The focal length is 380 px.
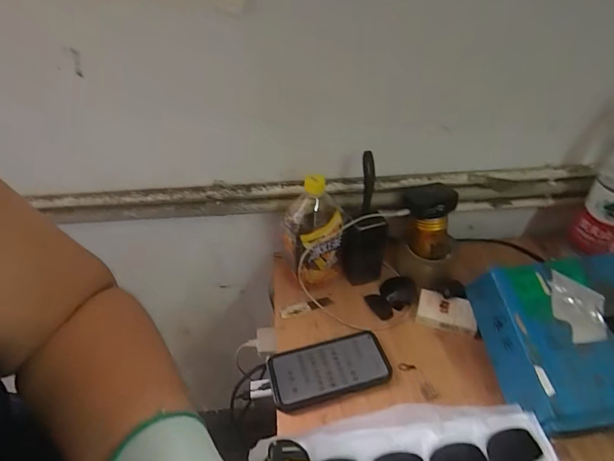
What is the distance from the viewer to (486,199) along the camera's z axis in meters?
0.689

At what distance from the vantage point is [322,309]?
62.2 cm

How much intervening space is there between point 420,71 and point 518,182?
0.324 m

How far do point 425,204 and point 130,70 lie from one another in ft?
1.513

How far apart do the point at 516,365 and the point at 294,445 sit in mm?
288

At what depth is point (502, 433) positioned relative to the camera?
36.7cm

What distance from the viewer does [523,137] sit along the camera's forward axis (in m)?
0.671

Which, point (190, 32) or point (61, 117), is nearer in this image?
point (190, 32)

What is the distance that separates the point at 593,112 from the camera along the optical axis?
25.26 inches

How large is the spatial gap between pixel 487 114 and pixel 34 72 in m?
0.639

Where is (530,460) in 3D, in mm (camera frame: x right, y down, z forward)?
(206, 211, 349)

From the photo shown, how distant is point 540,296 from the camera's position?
482mm

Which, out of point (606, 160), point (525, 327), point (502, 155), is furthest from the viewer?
point (502, 155)

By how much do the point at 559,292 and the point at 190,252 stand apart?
1.969 ft

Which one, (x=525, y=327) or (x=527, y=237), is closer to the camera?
(x=525, y=327)

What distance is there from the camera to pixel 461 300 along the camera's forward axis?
611 mm

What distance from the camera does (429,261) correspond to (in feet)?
2.095

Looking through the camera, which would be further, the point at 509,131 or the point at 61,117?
the point at 509,131

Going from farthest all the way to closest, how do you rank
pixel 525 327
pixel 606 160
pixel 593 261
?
pixel 606 160
pixel 593 261
pixel 525 327

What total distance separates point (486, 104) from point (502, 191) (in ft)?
0.549

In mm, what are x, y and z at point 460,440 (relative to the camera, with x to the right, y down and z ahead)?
(147, 201, 364)

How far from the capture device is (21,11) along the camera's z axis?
1.528 ft

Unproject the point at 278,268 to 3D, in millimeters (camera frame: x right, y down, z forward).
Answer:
(-53, 72, 740)
